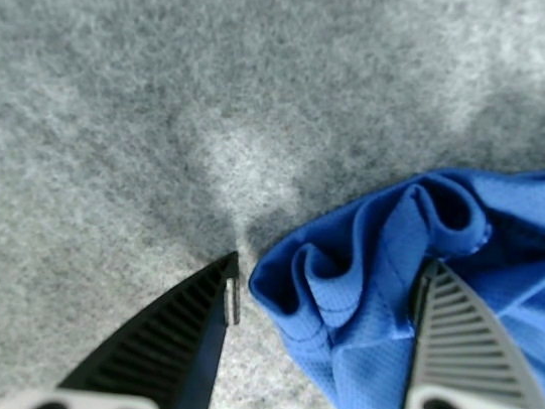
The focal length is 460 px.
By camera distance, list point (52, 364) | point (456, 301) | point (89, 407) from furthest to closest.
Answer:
1. point (52, 364)
2. point (456, 301)
3. point (89, 407)

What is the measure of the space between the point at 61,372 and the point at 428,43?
0.144 metres

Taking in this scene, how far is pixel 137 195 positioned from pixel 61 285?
38 mm

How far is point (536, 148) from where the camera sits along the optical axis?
0.402 feet

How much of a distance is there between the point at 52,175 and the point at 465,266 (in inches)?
4.44

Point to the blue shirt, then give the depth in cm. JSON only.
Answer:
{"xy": [364, 289], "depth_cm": 12.2}

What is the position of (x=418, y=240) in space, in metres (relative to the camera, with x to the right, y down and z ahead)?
(0.037, 0.009, 0.118)

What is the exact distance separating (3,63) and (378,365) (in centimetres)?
12.2

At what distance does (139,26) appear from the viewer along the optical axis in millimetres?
106

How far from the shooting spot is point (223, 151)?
0.120 metres

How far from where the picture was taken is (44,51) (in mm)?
107

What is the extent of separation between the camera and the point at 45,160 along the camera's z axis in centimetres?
11.8

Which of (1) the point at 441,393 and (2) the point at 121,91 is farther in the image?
(2) the point at 121,91

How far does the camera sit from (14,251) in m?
0.128

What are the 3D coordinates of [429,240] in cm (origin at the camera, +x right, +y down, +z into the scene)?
(4.0, 0.9, 12.0)

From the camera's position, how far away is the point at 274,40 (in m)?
0.108

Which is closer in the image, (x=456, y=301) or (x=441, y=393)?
(x=441, y=393)

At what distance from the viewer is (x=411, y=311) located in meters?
0.118
